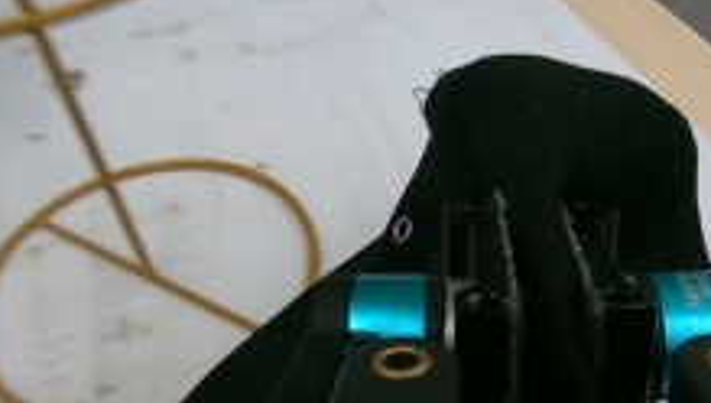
What is the true 3D distance from the spot at pixel <108, 359> to the spot at pixel <176, 69>, in cm? Leave out the unit. -> 21.8
What is the distance between the camera and the spot at pixel <215, 355>, in cm? Leave out the unit. -> 31.2
Where along the depth axis is the spot at pixel <391, 118>, counting from the camera, in cm? Leave out the unit. -> 42.0
The spot at pixel <391, 118> is how far from the spot at pixel <215, 355>, in cm? Leave out the unit. -> 17.8
Answer this for the image: the spot at pixel <176, 69> closer to the camera than the spot at pixel <657, 170>? -> no
How far is the spot at pixel <378, 92> from where the picture was taken, in cm? Leave out the unit. -> 43.9
